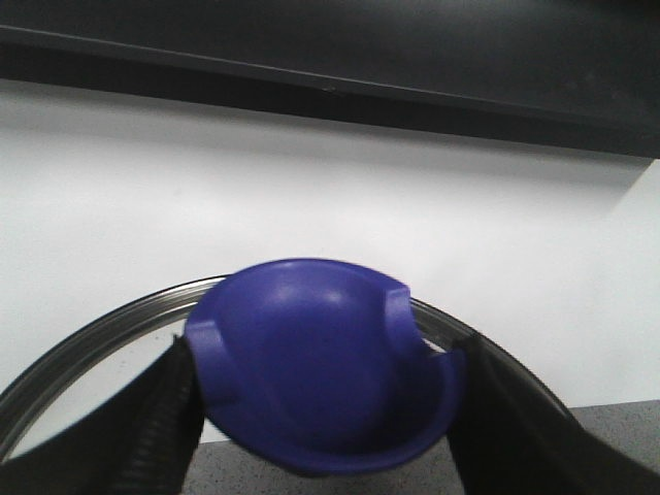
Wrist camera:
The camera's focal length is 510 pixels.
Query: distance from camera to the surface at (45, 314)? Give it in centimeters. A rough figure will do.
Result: 32 centimeters.
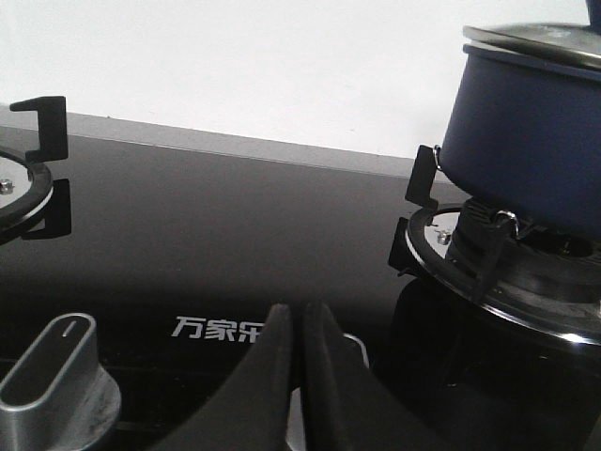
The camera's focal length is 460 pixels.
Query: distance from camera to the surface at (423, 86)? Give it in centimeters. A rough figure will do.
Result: 55 centimeters.
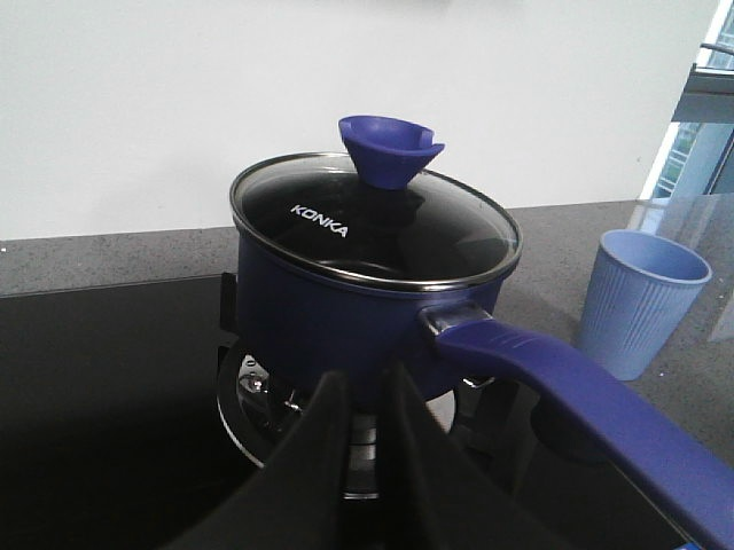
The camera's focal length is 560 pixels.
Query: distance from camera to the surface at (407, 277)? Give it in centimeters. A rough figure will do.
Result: 26 centimeters.
